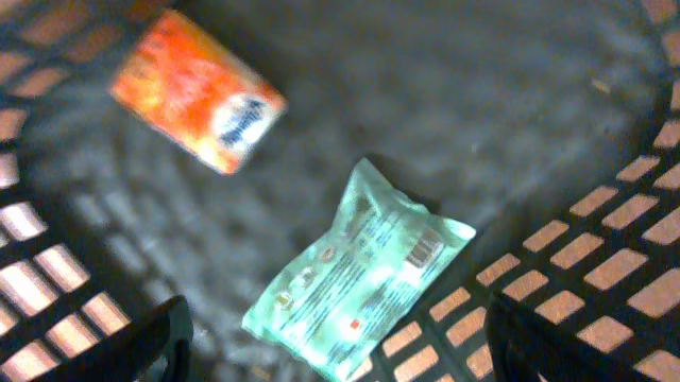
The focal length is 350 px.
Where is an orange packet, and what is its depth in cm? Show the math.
Pixel: (199, 89)
Edge pixels: (137, 47), (259, 140)
Size in the image = √((259 − 137)² + (140 − 47)²) = 153 px
Physical size ≈ 7.6 cm
Depth = focal length × physical size ÷ size in the image = 350 × 7.6 ÷ 153 = 17.4 cm
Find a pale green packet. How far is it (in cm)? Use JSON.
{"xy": [356, 275], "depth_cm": 20.0}
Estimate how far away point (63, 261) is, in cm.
18.7
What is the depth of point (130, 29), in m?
0.181
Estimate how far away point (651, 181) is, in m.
0.194
